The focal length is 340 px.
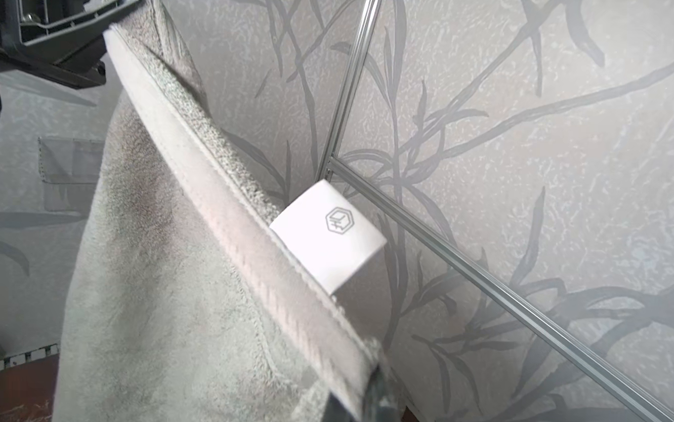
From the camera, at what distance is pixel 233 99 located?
0.795 meters

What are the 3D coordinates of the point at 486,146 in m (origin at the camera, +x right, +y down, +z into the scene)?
(0.315, -0.128, 0.697)

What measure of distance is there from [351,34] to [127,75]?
82.2 centimetres

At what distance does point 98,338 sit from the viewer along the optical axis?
8.35 inches

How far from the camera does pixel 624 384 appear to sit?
0.555 meters

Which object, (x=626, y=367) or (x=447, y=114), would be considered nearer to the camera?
(x=626, y=367)

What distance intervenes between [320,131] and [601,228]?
708 mm

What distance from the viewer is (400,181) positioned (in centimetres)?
87.6

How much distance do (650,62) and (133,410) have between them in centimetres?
73.3

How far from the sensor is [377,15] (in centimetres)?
87.6

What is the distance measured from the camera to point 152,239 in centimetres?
22.4

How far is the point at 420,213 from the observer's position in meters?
0.838

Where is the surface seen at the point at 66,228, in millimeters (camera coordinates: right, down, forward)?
(-546, 30, 728)

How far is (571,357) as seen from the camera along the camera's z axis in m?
0.611

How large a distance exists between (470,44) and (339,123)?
1.359 feet

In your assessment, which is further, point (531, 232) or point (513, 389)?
point (513, 389)

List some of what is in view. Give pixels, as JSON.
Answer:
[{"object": "white label", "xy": [328, 237]}]

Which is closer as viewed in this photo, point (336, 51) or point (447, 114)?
point (447, 114)
